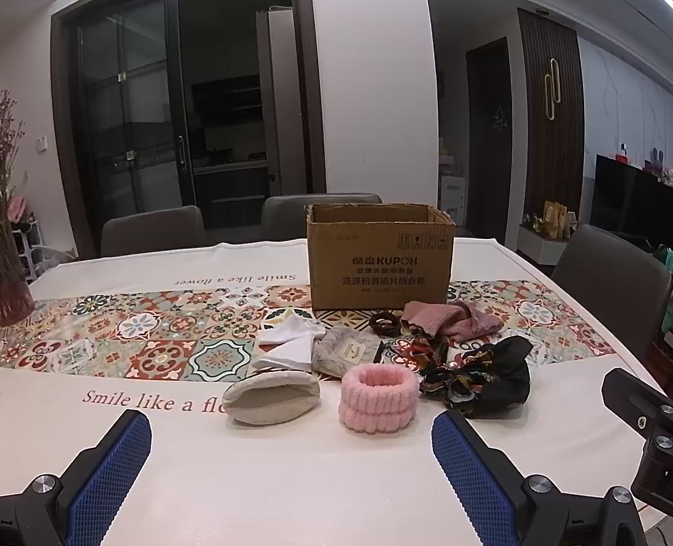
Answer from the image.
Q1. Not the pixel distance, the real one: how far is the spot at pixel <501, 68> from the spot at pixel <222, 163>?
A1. 3.208 metres

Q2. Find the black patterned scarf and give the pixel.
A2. <485, 383>

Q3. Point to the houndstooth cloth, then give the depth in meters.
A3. There isn't a houndstooth cloth in this view.

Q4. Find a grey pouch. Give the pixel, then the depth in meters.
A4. <344, 352>, 0.438 metres

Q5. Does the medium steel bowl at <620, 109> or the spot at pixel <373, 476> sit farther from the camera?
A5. No medium steel bowl in view, so I can't say.

